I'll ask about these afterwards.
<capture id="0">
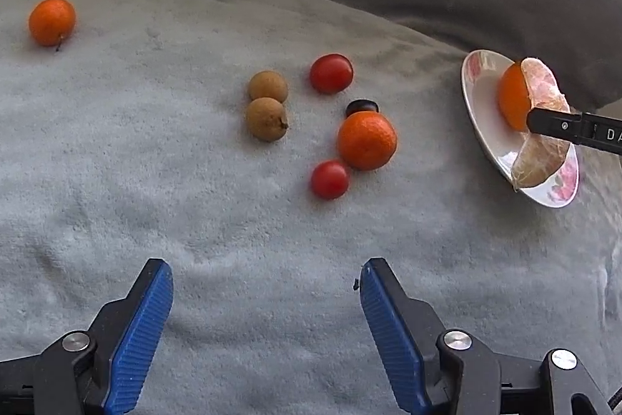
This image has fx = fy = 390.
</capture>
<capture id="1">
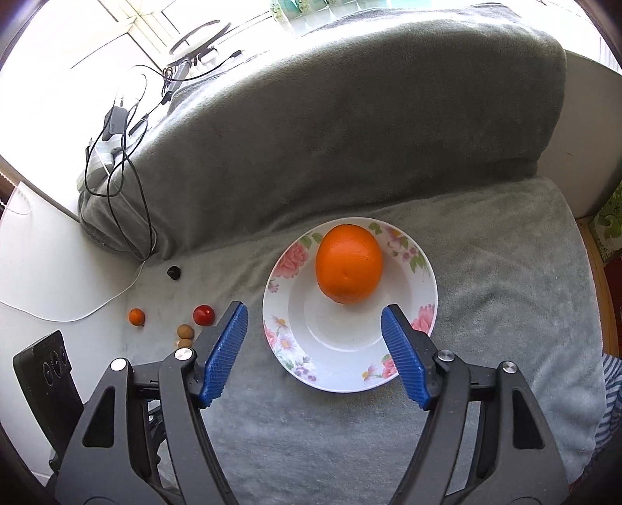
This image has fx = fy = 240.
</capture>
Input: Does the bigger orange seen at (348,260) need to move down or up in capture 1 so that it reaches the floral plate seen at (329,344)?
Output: down
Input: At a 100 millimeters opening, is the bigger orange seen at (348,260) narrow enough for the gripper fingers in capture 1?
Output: yes
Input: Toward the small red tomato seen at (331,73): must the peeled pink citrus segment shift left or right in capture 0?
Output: left
